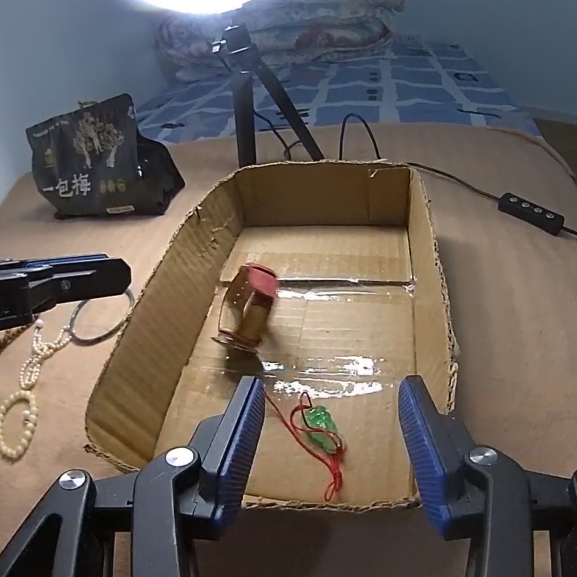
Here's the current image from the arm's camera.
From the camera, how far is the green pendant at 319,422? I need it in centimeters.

20.2 centimeters

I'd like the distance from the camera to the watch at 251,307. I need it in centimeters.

22.6 centimeters

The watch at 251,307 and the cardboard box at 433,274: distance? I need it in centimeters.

11.1 centimeters

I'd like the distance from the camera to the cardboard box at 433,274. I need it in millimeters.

216 millimeters

